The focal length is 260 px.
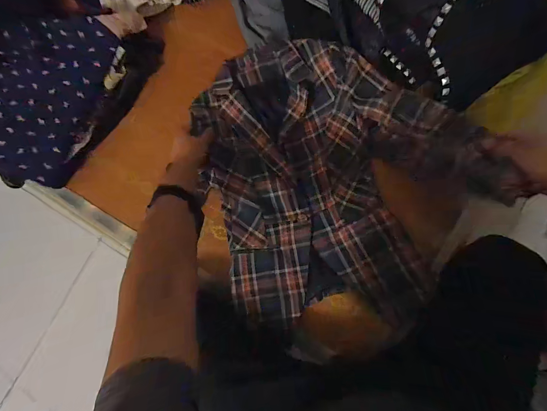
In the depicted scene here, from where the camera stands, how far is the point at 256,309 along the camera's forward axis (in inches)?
21.55

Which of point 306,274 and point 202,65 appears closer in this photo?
point 306,274

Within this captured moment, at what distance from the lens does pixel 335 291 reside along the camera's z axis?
564 mm

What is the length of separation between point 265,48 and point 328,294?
0.58 metres

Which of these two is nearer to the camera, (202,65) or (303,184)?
(303,184)

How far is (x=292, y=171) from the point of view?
578 millimetres

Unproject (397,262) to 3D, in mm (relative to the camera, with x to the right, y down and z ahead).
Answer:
(258, 119, 539)

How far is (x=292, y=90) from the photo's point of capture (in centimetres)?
59.0

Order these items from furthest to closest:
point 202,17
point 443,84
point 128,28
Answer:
point 202,17
point 128,28
point 443,84

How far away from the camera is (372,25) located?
21.44 inches

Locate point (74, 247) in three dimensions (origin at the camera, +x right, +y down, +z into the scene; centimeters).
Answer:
(-90.0, 18.9, 117.9)

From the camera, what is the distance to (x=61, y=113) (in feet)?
1.91

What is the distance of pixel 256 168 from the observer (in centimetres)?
58.2

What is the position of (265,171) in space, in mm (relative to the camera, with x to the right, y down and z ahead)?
(-17, -75, 578)

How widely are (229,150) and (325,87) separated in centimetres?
25.4

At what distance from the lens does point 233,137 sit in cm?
59.6

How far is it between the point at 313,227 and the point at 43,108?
0.65 m

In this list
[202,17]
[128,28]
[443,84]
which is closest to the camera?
[443,84]

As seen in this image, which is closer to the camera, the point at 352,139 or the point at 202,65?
the point at 352,139

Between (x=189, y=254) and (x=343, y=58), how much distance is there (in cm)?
50.0

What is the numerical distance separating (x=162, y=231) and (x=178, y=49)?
561 millimetres

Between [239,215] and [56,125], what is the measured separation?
0.46m

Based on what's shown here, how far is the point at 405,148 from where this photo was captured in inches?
20.44
